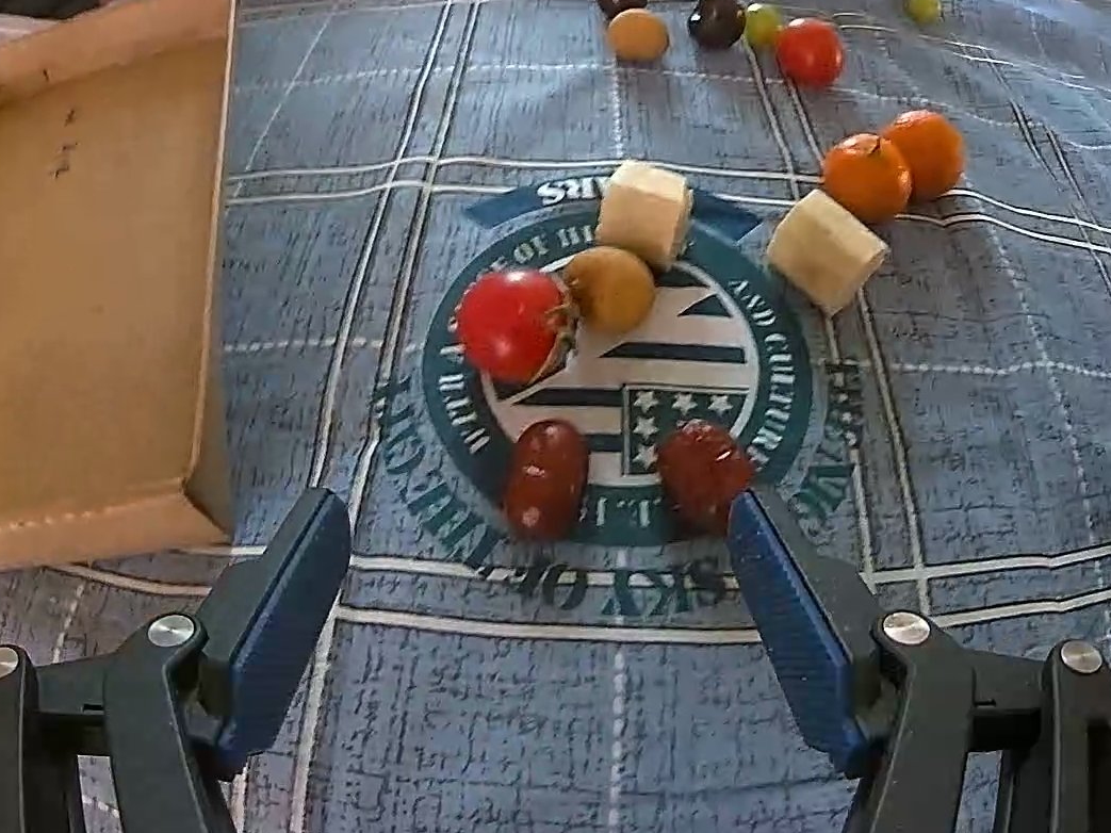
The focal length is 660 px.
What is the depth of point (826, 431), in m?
0.180
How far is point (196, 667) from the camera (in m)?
0.067
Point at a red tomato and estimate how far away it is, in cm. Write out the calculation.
Position in the image: (512, 324)
Opposite edges: (490, 379), (537, 269)
Span in the image = sqrt((537 - 490)**2 + (379 - 269)**2) = 120 px
Actual span ~ 3.3 cm
Distance from the camera = focal length * actual span / span in the image = 660 * 3.3 / 120 = 18.1 cm
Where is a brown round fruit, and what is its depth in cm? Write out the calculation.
Position in the image: (610, 287)
Opposite edges: (595, 247), (630, 331)
Span in the image = sqrt((630 - 595)**2 + (331 - 247)**2) = 91 px
Actual span ~ 2.7 cm
Distance from the camera = focal length * actual span / span in the image = 660 * 2.7 / 91 = 19.6 cm
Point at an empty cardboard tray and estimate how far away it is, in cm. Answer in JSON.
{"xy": [17, 308], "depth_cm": 20.1}
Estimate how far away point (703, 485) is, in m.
0.157
